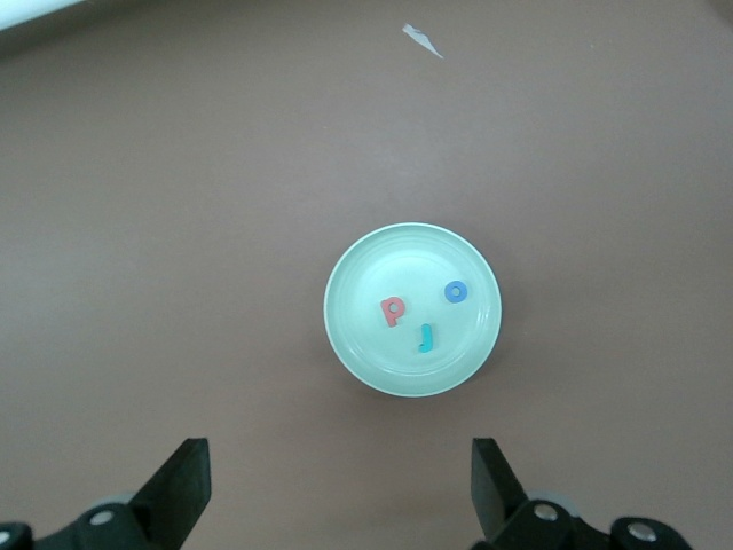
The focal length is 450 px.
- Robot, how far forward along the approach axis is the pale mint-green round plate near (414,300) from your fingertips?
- approximately 34.8 cm
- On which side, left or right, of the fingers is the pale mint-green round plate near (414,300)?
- right
